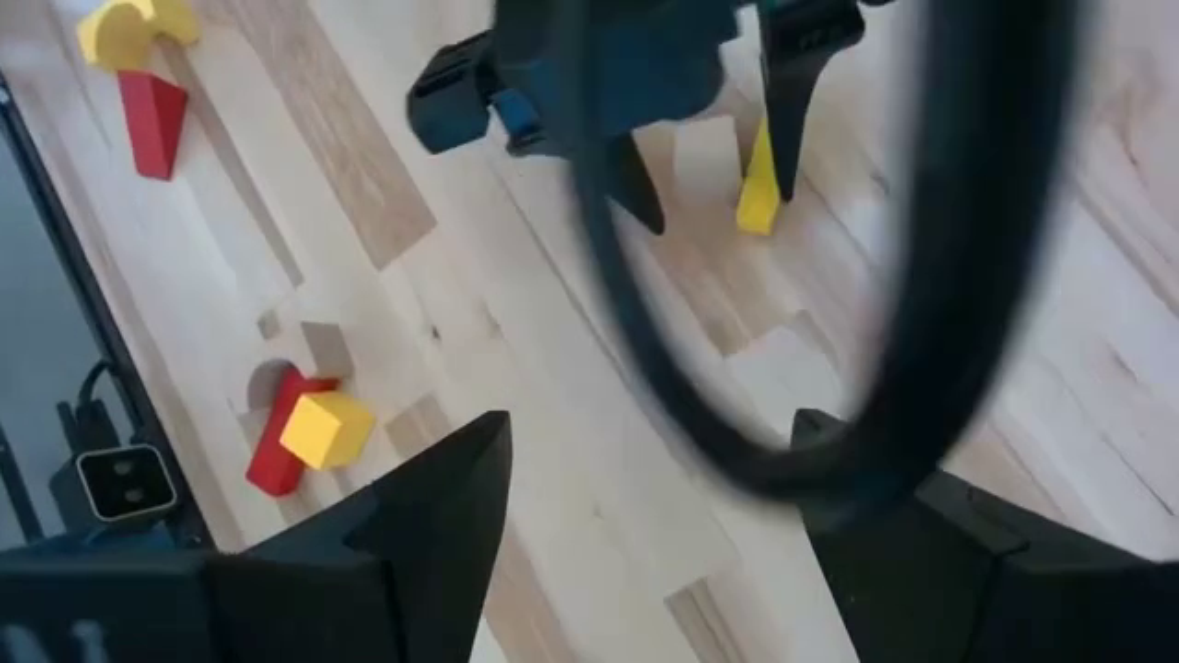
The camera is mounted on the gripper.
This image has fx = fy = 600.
Planning a pinch grasp on the yellow wedge block at (328, 424): how wide is it in inches?

Just about 1.5 in.

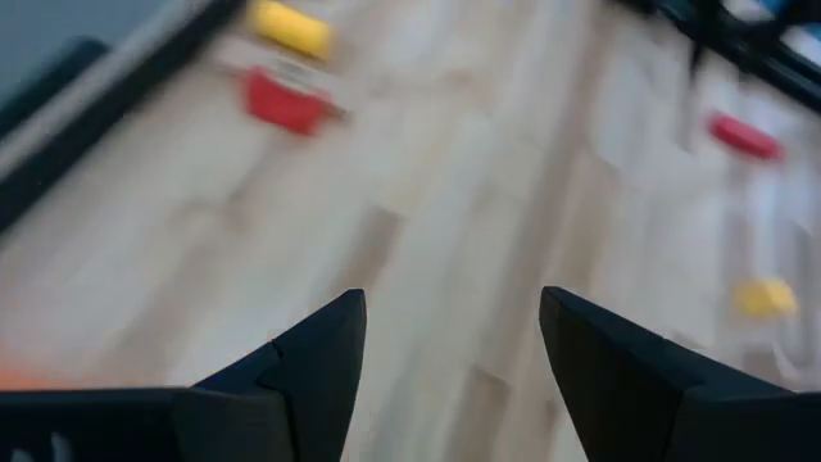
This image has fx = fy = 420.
Planning a pinch grasp on the red block at (289, 108): how wide is it in inches?

Just about 1.3 in.

